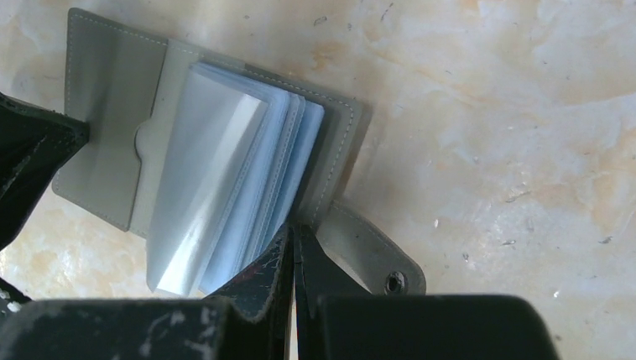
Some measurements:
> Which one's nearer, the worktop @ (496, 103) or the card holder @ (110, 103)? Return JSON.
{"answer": "worktop"}
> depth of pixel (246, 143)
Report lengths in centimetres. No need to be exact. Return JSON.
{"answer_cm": 14}
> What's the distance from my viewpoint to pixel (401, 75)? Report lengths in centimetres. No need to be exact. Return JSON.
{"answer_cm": 15}
